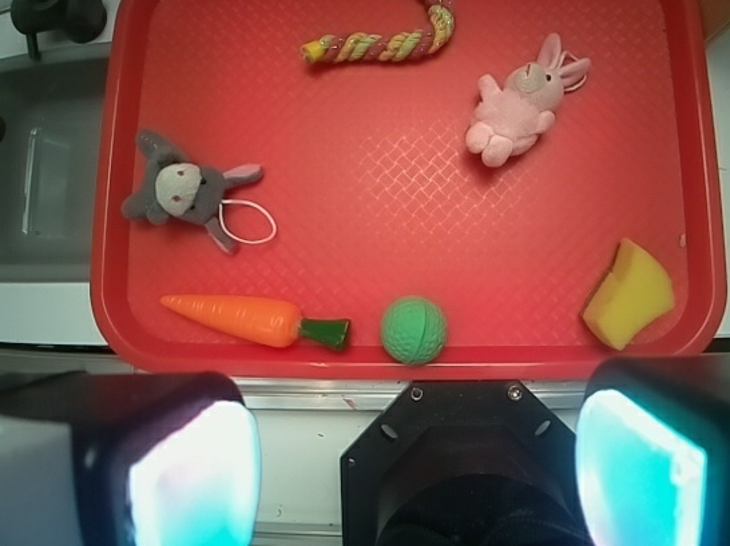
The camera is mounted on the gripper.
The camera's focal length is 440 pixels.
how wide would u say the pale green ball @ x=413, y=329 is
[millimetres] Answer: That'd be about 37 millimetres.
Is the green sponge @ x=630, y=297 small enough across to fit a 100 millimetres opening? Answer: Yes
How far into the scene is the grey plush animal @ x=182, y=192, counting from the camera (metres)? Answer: The camera is 0.268 metres from the grey plush animal @ x=182, y=192.
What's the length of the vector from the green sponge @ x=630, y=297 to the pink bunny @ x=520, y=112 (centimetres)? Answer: Around 12.4 centimetres, point to point.
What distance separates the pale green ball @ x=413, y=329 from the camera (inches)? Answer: Close to 9.6 inches.
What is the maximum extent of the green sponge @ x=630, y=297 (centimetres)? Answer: I'd put the green sponge @ x=630, y=297 at 5.8 centimetres.
